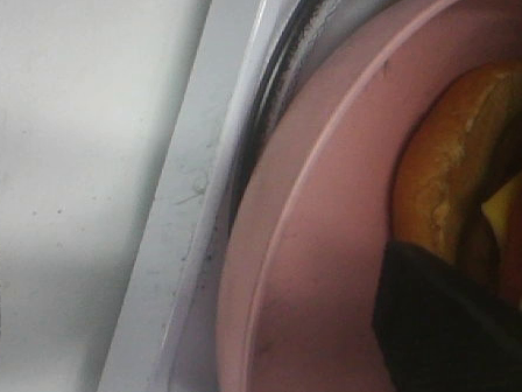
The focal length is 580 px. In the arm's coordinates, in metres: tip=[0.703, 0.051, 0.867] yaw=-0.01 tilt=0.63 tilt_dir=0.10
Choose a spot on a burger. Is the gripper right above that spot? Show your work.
Burger: pixel (475, 191)
Spot straight below the gripper: (7, 154)
Offset right in the picture ≈ 0.135 m
Offset up in the picture ≈ -0.015 m
Picture right, in the arm's axes = (cos(yaw), sin(yaw)) = (cos(-0.01), sin(-0.01)) = (1.000, -0.010)
Picture up, in the arm's axes = (-sin(yaw), cos(yaw)) = (0.010, 1.000)
Move = offset right × picture right + offset up × picture up = 0.135 × (1.000, -0.010) + (-0.015) × (0.010, 1.000) = (0.135, -0.016) m
Goal = tip + move = (0.703, 0.051) + (0.135, -0.016) = (0.838, 0.035) m
Length of the move = √(0.135² + (-0.016)²) = 0.136 m
Lined up (within 0.02 m)? 0.136 ≥ 0.02, so no
